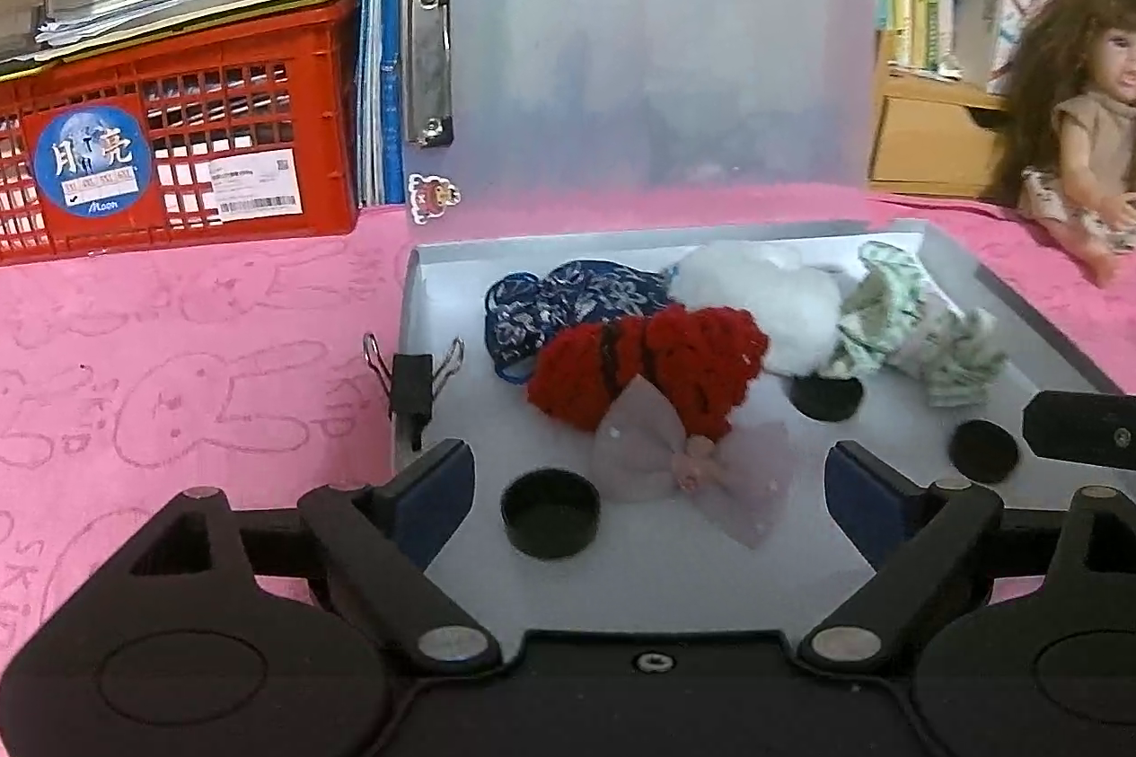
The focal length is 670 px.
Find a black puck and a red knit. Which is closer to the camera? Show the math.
Black puck: at (549, 506), depth ≈ 21.7 cm
Red knit: at (703, 356), depth ≈ 24.0 cm
Comparison: 21.7 < 24.0
Closer: black puck
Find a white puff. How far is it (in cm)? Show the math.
Pixel: (793, 307)
Edges: (701, 249), (833, 348)
Apparent size = sqrt((833 - 701)^2 + (348 - 249)^2) = 165 px
Physical size ≈ 7.7 cm
Distance = focal length * physical size / apparent size = 670 * 7.7 / 165 = 31.3 cm
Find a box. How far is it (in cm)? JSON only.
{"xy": [993, 11], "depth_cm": 47.5}
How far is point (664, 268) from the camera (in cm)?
33.7
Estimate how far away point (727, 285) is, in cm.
29.6
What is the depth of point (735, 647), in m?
0.061
